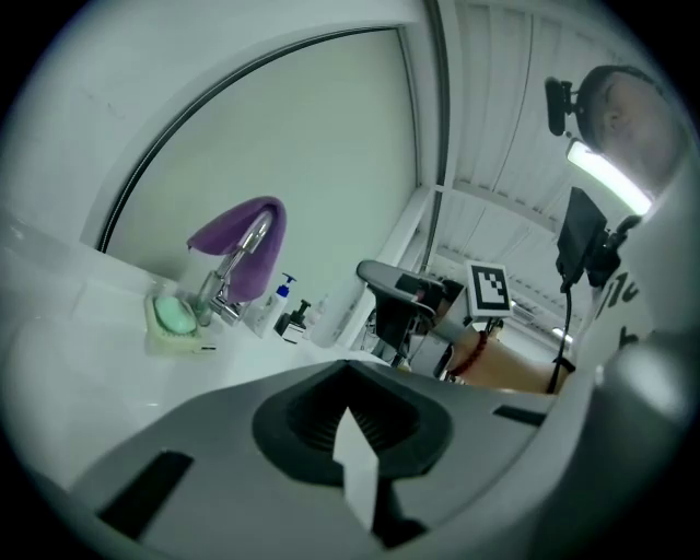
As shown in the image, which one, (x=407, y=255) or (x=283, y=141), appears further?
(x=407, y=255)

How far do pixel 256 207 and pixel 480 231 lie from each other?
2949 mm

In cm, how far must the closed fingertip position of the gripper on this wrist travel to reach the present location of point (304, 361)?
42.3

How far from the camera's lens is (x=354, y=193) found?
2.921 ft

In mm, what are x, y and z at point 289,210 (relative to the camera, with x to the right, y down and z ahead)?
(-238, -285, 607)

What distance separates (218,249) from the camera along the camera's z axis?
196 mm

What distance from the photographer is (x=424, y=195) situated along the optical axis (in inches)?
65.32

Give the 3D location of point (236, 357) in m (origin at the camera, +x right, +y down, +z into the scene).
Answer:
(-0.231, 0.155, 0.286)

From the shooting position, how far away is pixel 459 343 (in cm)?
16.9

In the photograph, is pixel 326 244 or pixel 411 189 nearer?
pixel 326 244

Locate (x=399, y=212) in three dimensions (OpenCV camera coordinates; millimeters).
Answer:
(531, -730, 1620)

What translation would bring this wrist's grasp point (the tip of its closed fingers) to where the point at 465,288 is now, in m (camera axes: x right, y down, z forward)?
(0.116, -0.047, 0.045)

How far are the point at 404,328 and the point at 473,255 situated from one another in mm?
3417

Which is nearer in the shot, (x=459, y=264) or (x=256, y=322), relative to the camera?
(x=256, y=322)

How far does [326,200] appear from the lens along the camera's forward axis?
74.6 centimetres

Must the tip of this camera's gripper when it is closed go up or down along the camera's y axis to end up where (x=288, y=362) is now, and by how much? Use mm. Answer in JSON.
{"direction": "down", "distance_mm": 164}

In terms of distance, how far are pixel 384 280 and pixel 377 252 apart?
1428 millimetres

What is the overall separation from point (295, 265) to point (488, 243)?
2.960m

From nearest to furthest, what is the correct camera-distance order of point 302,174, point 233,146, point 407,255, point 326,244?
point 233,146
point 302,174
point 326,244
point 407,255

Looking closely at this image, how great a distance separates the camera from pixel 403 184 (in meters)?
1.390

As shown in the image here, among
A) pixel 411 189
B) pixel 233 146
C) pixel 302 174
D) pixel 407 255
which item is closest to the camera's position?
pixel 233 146

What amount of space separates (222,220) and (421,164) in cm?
197.4

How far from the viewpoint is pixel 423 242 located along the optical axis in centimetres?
254.2

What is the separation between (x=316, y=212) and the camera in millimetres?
733

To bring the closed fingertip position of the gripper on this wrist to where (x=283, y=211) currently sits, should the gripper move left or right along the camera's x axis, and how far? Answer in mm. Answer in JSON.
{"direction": "left", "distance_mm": 101}

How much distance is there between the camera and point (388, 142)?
0.913 metres

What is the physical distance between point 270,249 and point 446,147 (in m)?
2.001
